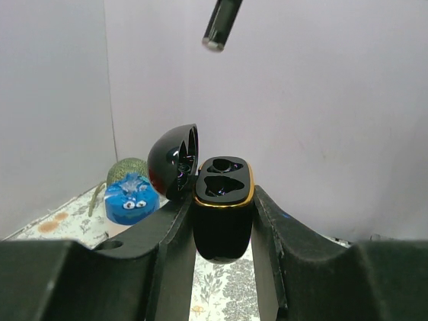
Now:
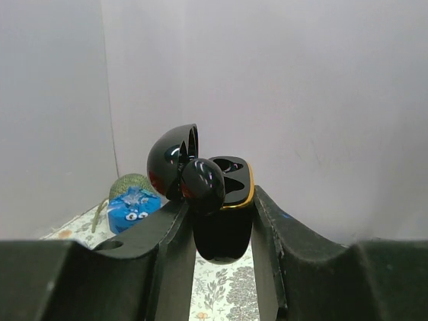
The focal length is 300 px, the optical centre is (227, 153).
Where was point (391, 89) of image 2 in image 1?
[406, 85]
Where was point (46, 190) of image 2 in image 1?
[42, 172]
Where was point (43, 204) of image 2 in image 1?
[39, 186]
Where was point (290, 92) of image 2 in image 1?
[299, 82]
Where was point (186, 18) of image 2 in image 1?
out of view
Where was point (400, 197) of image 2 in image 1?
[404, 197]
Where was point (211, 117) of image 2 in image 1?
[214, 103]
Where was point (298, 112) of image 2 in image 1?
[305, 103]
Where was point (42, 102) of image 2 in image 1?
[37, 80]
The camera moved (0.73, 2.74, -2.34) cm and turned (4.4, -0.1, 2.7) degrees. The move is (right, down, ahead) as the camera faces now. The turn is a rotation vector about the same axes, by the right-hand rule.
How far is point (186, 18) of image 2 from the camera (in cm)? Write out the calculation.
Match in image 1: out of view, so can't triangulate
Depth by eye: about 69.8 cm
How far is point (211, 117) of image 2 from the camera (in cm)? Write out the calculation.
Match in image 1: (214, 103)
Lens distortion: small
Corrected for the turn = (214, 103) rotated by (-4.4, 0.1, -2.7) degrees = (213, 127)
Parallax in y = 127 - 117 = 10 px
Pixels from centre = 127 - 153 = -26 px
Depth = (focal length * move down - pixels from centre * move ahead) / parallax = (300 * 2.74 - (-26) * (-2.34)) / 10 = (822 - 60.84) / 10 = 761.16 / 10 = 76.1 cm
